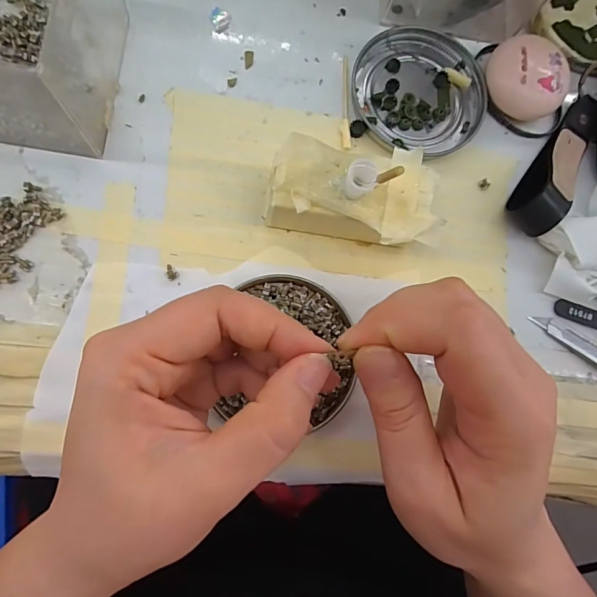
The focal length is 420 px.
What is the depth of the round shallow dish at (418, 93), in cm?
24.4
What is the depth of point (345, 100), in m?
0.238
